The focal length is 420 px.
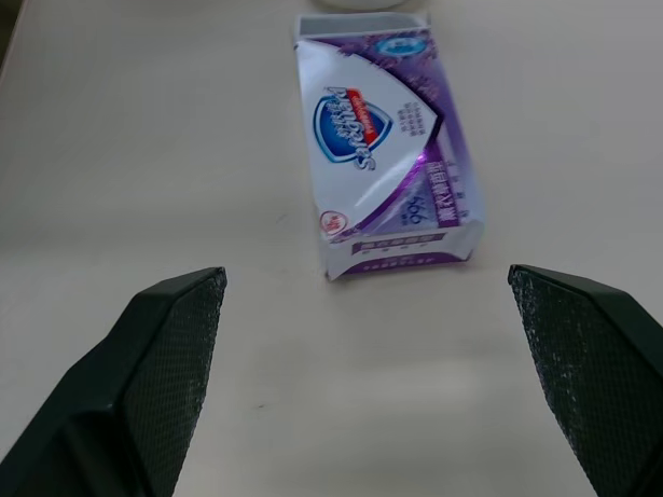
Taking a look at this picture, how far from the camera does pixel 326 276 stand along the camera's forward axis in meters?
0.166

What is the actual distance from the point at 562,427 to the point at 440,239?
0.079 m

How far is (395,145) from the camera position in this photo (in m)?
0.160

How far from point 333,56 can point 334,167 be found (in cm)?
5.9

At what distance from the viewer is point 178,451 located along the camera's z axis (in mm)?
73

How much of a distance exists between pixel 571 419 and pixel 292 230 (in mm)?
121

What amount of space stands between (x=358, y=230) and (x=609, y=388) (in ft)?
0.292

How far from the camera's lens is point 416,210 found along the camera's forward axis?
147mm

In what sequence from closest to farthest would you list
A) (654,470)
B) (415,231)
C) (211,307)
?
(654,470), (211,307), (415,231)

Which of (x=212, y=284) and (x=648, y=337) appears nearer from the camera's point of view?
(x=648, y=337)

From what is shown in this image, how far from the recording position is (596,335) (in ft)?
0.231

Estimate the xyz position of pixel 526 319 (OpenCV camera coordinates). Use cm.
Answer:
(4.5, 1.6, 9.7)

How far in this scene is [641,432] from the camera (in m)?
0.060

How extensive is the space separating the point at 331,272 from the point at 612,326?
0.102 meters

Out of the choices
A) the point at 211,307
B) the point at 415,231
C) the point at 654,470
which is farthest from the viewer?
the point at 415,231

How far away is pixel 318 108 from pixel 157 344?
0.128 meters

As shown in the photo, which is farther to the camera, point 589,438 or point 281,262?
point 281,262

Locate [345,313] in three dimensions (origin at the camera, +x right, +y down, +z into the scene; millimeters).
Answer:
(5, 24, 158)

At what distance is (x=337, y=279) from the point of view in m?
0.166

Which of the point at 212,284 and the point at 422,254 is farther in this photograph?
the point at 422,254

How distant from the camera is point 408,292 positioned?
0.162 metres

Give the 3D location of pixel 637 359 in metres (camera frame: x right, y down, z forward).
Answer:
(0.045, 0.016, 0.061)

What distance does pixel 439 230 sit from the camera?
0.478 feet
